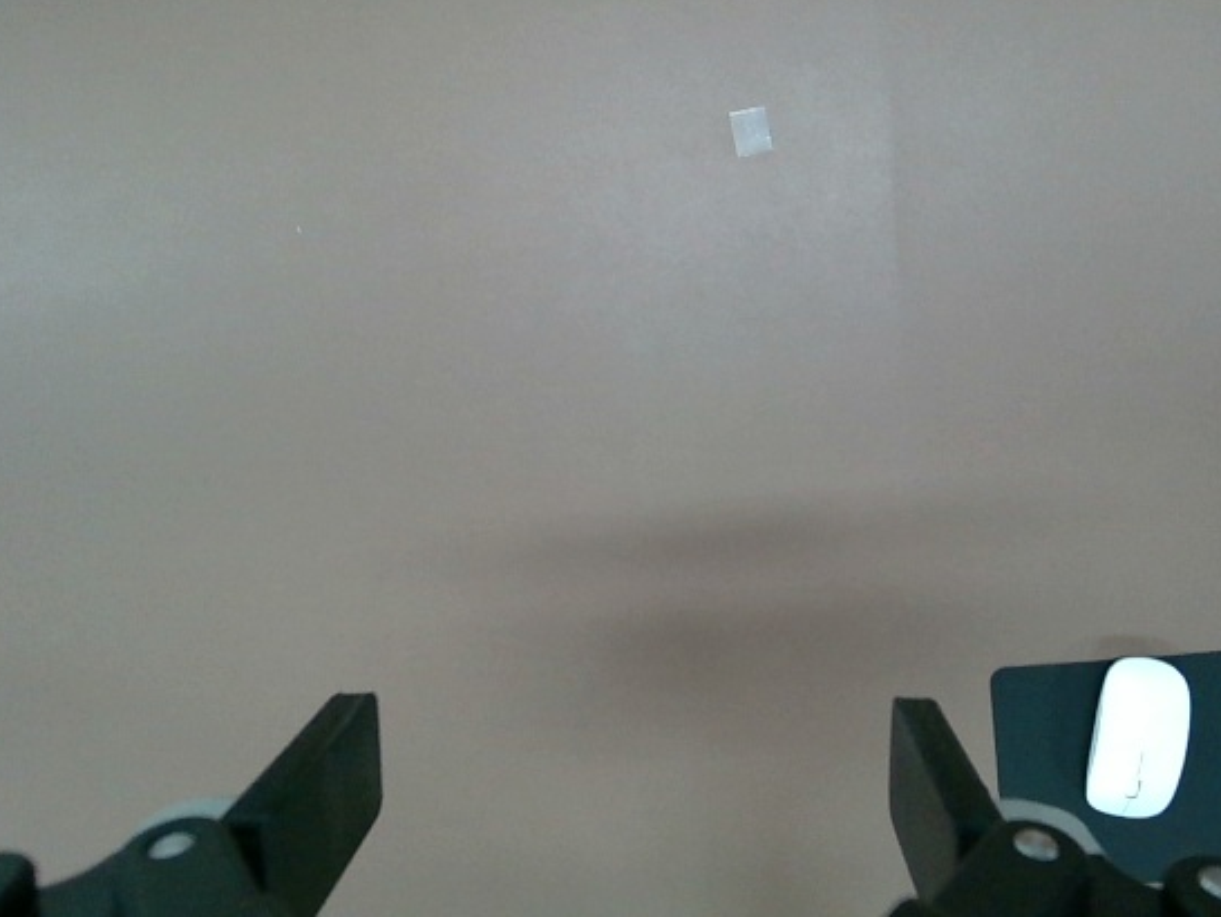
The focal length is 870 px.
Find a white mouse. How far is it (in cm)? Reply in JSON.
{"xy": [1143, 705], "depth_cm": 56.6}
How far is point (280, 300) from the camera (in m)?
0.61
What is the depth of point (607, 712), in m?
0.62
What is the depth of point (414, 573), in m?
0.62
